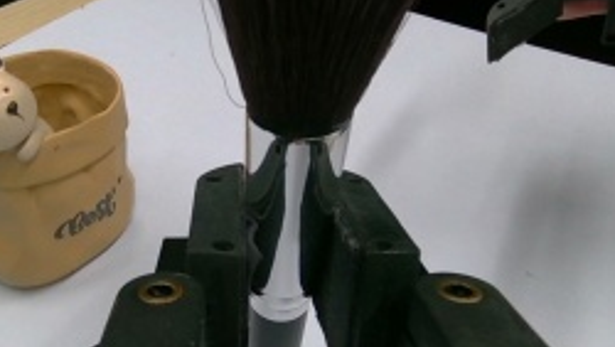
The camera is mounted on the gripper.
1. Tell me whether the tan pouch-shaped cup located at (35, 168) is closer to the camera than the makeup brush located at (296, 28). Write 1 for yes and 0 for no.
0
2. How far is it from the surface at (193, 158) over to the surface at (387, 146)? Round it.
0.13 m
3. The surface at (466, 139) is how far from the camera? Round it.
0.37 m
4. How far off is the surface at (13, 306) from whoever took this picture? Round it.
0.22 m
5. What's the range from the camera to the surface at (436, 188)? Round it.
0.33 m
